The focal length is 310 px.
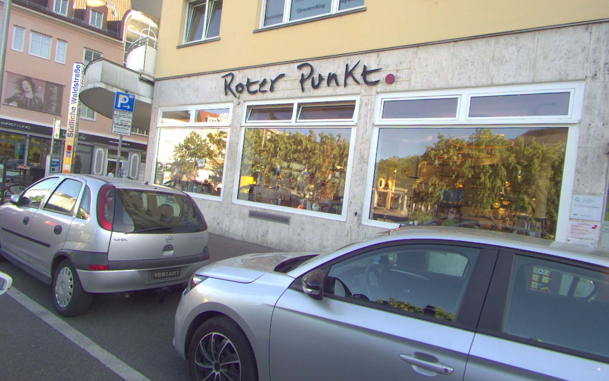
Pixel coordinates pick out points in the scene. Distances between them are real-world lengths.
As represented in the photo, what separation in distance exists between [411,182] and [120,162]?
23.4 m

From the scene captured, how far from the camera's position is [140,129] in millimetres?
16147

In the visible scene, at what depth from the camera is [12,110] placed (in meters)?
20.9

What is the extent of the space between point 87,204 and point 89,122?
2516 centimetres

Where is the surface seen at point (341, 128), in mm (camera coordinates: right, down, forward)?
(773, -1470, 6762)

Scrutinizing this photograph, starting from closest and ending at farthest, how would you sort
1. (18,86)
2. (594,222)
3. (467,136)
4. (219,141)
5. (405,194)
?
1. (594,222)
2. (467,136)
3. (405,194)
4. (219,141)
5. (18,86)

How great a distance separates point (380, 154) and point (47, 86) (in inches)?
1011

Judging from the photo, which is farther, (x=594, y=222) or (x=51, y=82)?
(x=51, y=82)

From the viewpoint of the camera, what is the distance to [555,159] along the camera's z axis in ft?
23.1

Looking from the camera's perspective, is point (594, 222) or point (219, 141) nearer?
point (594, 222)

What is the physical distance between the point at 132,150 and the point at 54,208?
24.6 meters

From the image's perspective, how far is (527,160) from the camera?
11.3 meters

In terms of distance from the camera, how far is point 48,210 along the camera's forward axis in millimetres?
3675

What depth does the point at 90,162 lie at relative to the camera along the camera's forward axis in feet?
78.6

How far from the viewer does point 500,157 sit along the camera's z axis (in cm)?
1253

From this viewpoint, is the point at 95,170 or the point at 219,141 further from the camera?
the point at 95,170

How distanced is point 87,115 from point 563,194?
28.4 metres

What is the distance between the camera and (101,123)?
24.0 meters

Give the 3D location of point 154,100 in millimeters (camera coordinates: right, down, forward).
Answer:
(-4933, -3082, 10177)

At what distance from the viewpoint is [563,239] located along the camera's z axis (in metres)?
4.79

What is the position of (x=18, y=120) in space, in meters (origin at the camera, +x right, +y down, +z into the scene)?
(-19.30, -5.06, 21.04)

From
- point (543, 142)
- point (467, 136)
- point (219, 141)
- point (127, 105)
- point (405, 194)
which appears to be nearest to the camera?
point (467, 136)

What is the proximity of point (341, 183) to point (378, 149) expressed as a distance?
1814cm
